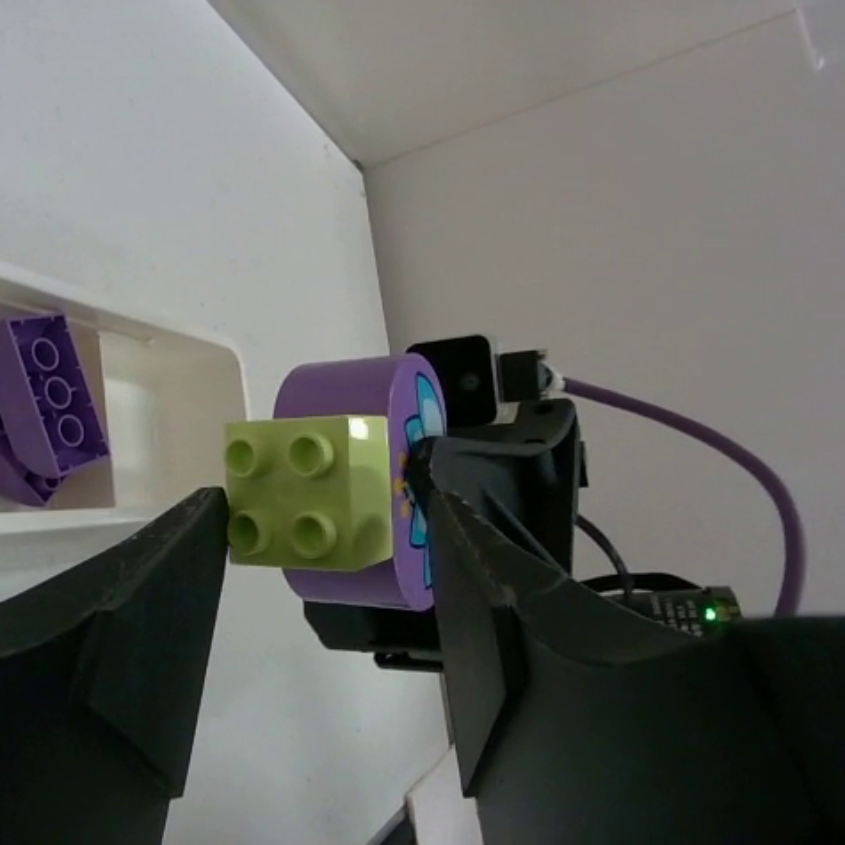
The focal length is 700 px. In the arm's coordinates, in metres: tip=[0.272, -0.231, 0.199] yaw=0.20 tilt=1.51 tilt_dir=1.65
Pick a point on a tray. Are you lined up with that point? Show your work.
Tray: at (59, 290)
Going straight down, the gripper lands at: (337, 503)
Offset right in the image ≈ 0.013 m, ignoring height (the point only appears left of the landing spot because of the viewpoint)
Offset up in the image ≈ 0.126 m
Image right, in the arm's axes = (cos(yaw), sin(yaw)) = (cos(0.20), sin(0.20)) = (0.980, 0.199)
Image up, in the arm's axes = (-sin(yaw), cos(yaw)) = (-0.199, 0.980)
Move = offset right · image right + offset up · image up = 0.013 · (0.980, 0.199) + 0.126 · (-0.199, 0.980) = (-0.012, 0.126) m
Target = tip + move = (0.272, -0.231) + (-0.012, 0.126) = (0.260, -0.105) m
Length of the move = √((-0.012)² + 0.126²) = 0.127 m
Lined up (within 0.02 m)? 0.127 ≥ 0.02, so no
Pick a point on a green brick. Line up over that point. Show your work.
Green brick: at (305, 493)
Going straight down, the gripper lands at: (337, 503)
Offset right in the image ≈ -0.008 m
Offset up in the image ≈ 0.000 m
Image right, in the arm's axes = (cos(yaw), sin(yaw)) = (cos(0.20), sin(0.20)) = (0.980, 0.199)
Image up, in the arm's axes = (-sin(yaw), cos(yaw)) = (-0.199, 0.980)
Move = offset right · image right + offset up · image up = -0.008 · (0.980, 0.199) + 0.000 · (-0.199, 0.980) = (-0.008, -0.002) m
Target = tip + move = (0.272, -0.231) + (-0.008, -0.002) = (0.264, -0.233) m
Length of the move = √((-0.008)² + (-0.002)²) = 0.008 m
Already lined up (within 0.02 m)? 0.008 < 0.02, so yes
